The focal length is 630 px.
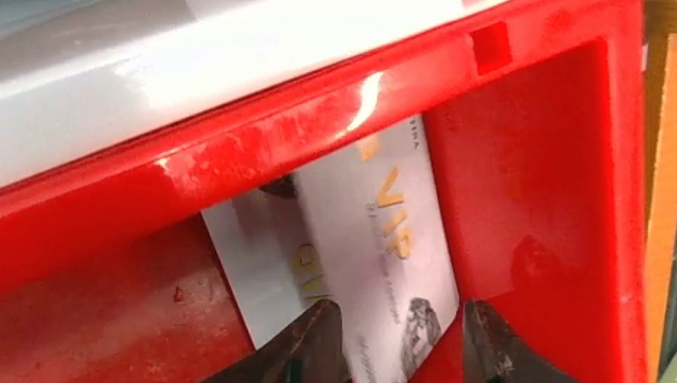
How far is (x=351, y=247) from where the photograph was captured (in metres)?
0.166

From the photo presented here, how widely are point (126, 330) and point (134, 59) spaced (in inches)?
4.16

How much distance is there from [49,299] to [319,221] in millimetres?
65

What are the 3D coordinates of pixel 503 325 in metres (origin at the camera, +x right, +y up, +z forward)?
(0.032, -0.026, 0.116)

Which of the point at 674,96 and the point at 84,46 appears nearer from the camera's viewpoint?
the point at 84,46

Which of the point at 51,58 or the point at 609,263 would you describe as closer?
the point at 51,58

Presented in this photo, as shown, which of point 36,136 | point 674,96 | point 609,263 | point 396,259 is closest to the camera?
point 36,136

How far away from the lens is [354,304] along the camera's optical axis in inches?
6.61

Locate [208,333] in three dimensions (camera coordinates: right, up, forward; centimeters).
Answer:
(-3.5, -3.9, 17.4)

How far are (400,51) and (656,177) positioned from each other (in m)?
0.155

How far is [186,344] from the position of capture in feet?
0.566

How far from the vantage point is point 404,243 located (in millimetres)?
179

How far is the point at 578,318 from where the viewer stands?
148mm

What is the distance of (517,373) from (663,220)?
0.518 ft

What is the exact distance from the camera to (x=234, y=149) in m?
0.083

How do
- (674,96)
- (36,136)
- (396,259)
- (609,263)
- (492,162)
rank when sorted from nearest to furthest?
1. (36,136)
2. (609,263)
3. (492,162)
4. (396,259)
5. (674,96)

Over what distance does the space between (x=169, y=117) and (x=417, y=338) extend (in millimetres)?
127

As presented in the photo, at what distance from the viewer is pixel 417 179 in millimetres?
181

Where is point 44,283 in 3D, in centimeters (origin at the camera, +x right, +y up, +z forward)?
(-6.7, -2.2, 15.4)

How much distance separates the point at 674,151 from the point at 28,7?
0.197 meters

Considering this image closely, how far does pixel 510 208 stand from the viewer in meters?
0.157

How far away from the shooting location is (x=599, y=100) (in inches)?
4.45

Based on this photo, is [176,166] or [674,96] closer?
[176,166]
